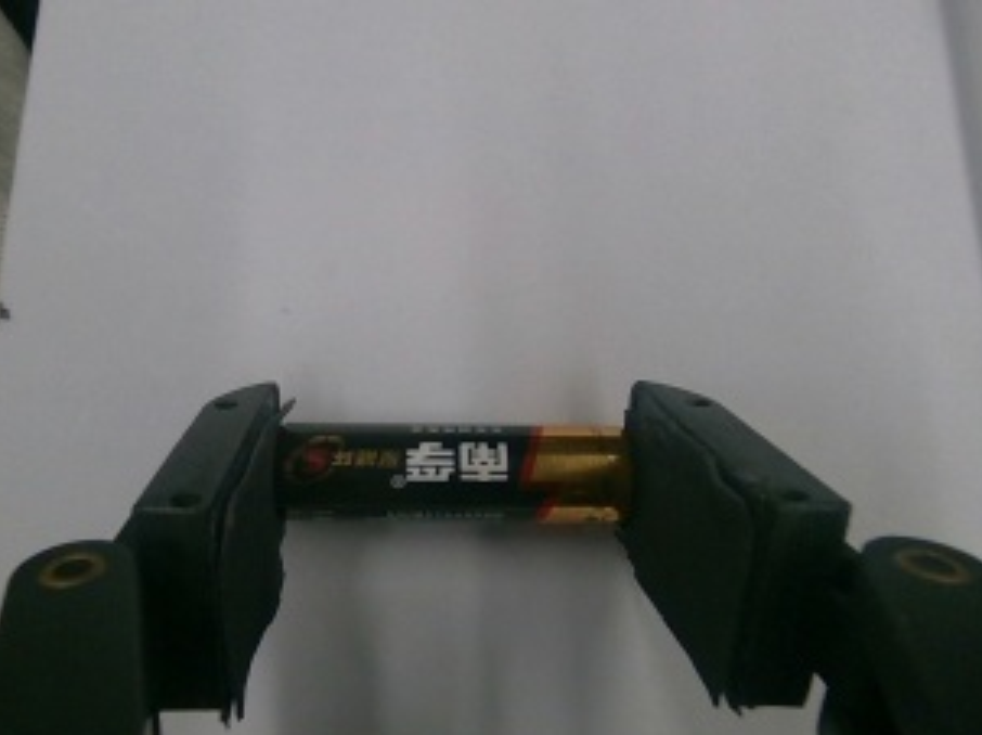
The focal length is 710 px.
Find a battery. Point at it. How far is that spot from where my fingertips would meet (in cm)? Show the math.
Where the fingertips would meet: at (448, 431), depth ≈ 11.2 cm
Battery: at (404, 473), depth ≈ 8.4 cm
Forward = object depth - fingertip depth = 8.4 - 11.2 = -2.8 cm
Right of the fingertips ≈ -0.7 cm
Down from the fingertips ≈ 0.3 cm
Straight-line distance = sqrt(forward^2 + right^2 + down^2) = sqrt((-2.8)^2 + (-0.7)^2 + 0.3^2) = 2.9 cm
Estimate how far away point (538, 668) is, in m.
0.107
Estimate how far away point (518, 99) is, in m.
0.126
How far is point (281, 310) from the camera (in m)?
0.119
